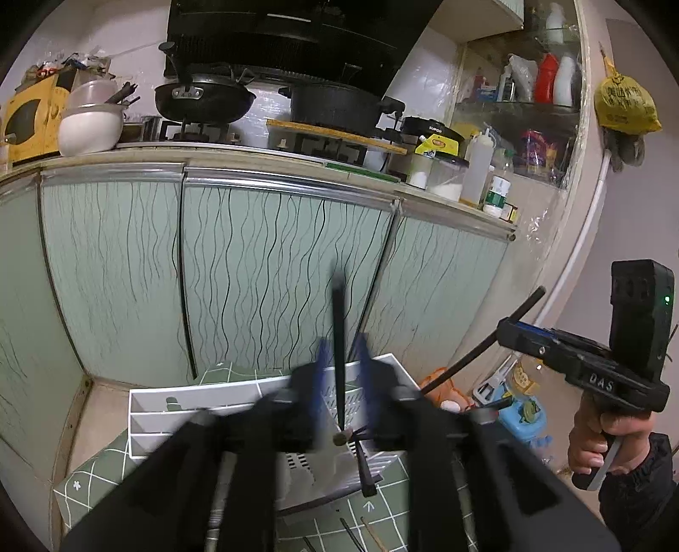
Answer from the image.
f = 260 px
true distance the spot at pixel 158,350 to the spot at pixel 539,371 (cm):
116
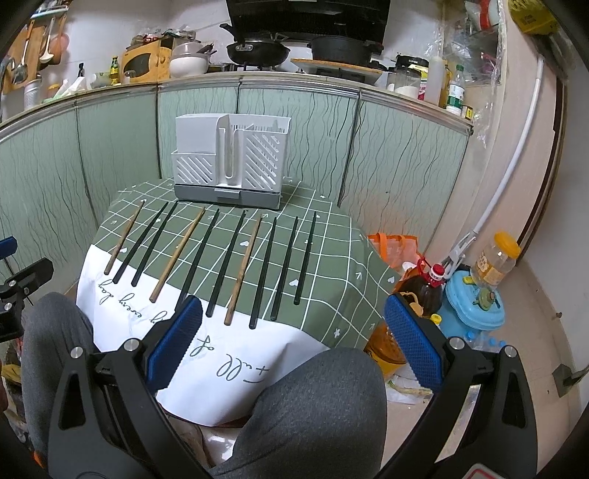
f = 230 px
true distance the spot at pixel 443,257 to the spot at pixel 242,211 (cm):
75
